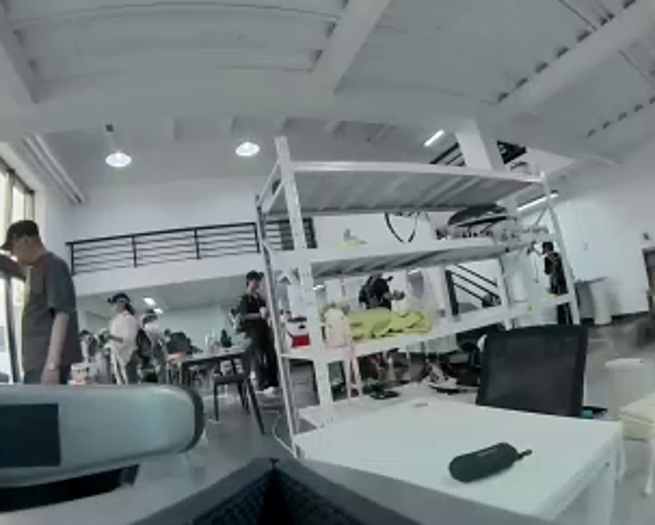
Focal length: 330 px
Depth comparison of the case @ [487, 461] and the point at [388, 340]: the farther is the point at [388, 340].
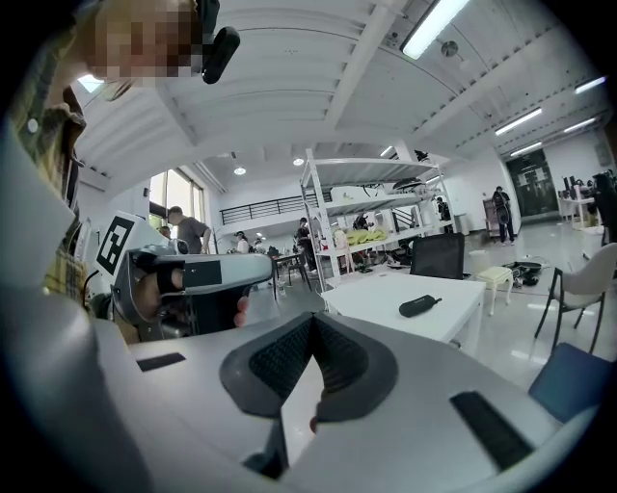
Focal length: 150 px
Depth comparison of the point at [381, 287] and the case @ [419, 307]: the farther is the point at [381, 287].
